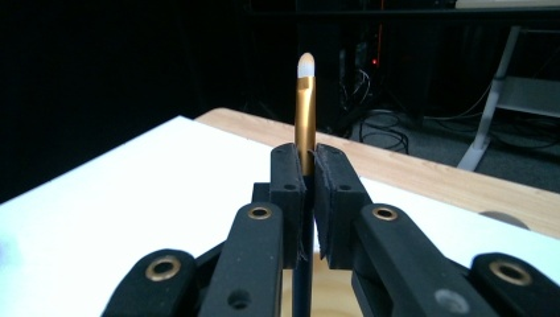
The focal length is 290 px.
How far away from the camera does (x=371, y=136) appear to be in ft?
5.624

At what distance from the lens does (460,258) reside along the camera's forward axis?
9.64 inches

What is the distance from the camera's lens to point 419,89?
1.578 m

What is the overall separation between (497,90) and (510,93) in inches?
2.96

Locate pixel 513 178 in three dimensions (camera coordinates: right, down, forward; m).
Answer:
(1.046, 0.093, 1.275)

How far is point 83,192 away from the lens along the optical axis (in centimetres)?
41.0

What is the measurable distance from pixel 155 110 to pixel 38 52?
0.368 metres

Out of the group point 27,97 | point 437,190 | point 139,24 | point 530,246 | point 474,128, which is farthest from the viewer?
point 474,128

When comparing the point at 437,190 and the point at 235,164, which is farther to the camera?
the point at 235,164

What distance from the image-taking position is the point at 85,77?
84.5 cm

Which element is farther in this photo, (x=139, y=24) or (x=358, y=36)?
(x=358, y=36)

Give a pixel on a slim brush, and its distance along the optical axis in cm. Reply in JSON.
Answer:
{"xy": [305, 106], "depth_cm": 10.5}

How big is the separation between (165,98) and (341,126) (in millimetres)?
1038

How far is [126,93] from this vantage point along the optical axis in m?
0.952

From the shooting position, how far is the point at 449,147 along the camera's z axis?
153.0cm

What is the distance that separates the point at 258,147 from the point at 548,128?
185.4cm

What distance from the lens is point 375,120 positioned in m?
1.858

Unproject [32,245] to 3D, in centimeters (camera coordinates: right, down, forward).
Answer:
(-29.1, 10.2, 33.5)
